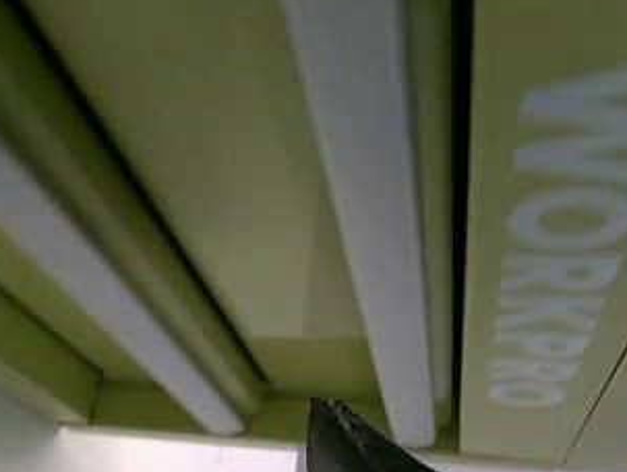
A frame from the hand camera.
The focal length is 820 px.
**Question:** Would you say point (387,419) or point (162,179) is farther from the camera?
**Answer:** point (387,419)

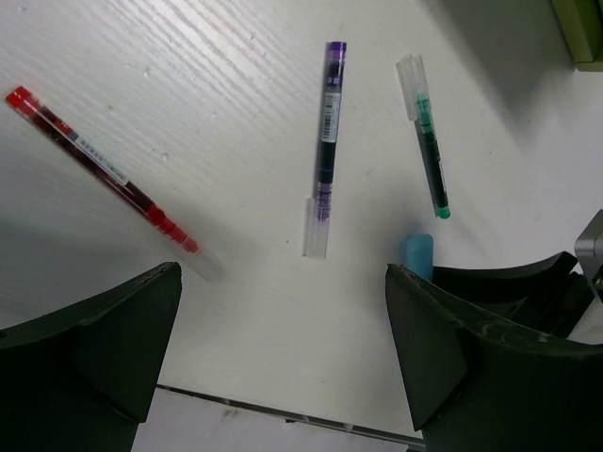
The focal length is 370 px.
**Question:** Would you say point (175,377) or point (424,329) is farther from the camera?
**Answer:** point (175,377)

